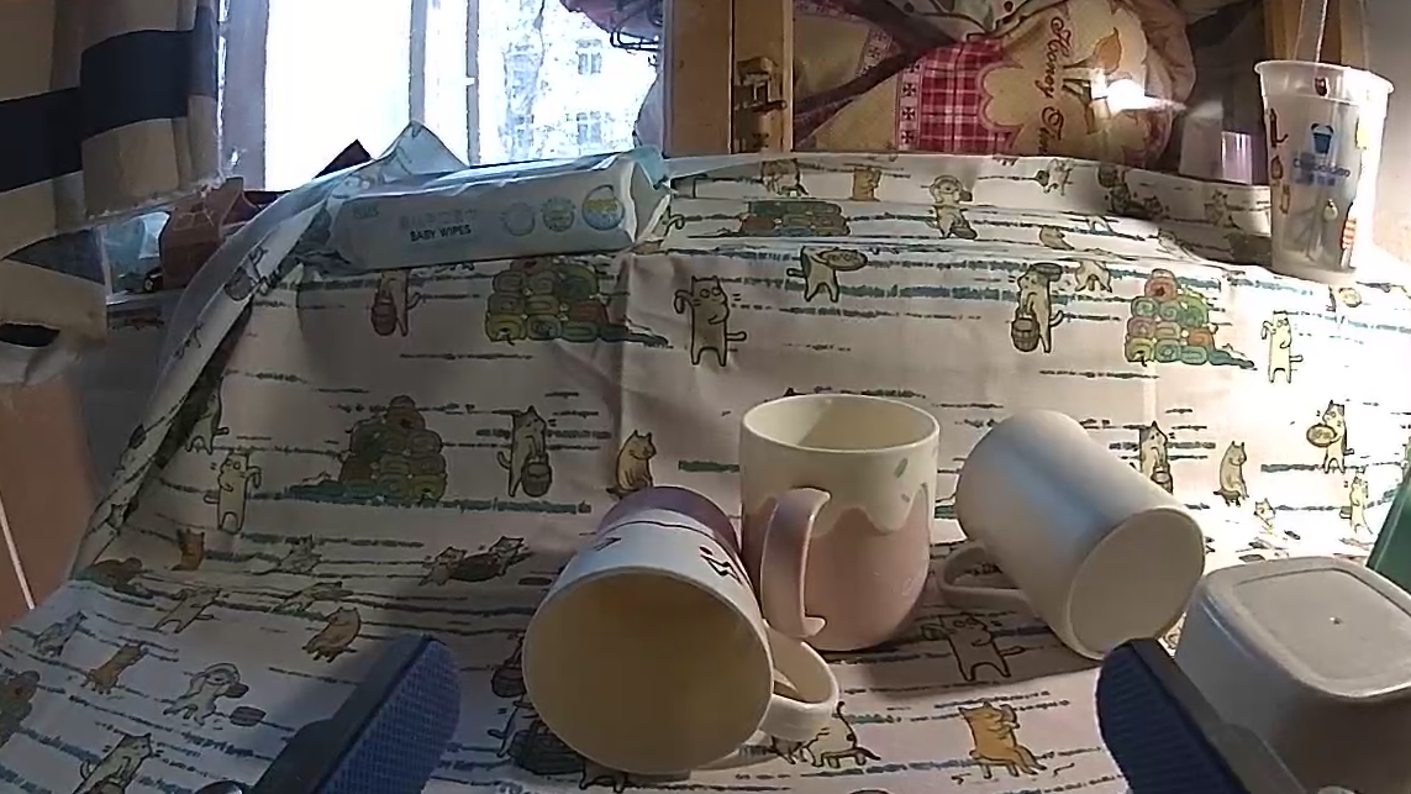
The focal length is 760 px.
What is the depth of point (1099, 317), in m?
0.439
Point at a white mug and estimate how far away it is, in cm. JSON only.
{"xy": [656, 667], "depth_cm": 22.5}
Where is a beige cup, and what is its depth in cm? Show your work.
Location: (841, 467)
Edges: (743, 522), (931, 522)
Size in the image = 931 - 743 = 188 px
Real size ≈ 7.5 cm
Depth = focal length · real size / size in the image = 760 · 7.5 / 188 = 30.3 cm
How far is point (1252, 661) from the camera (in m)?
0.127
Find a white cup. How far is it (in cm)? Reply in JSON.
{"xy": [1095, 551], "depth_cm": 27.0}
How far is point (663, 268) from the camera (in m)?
0.430
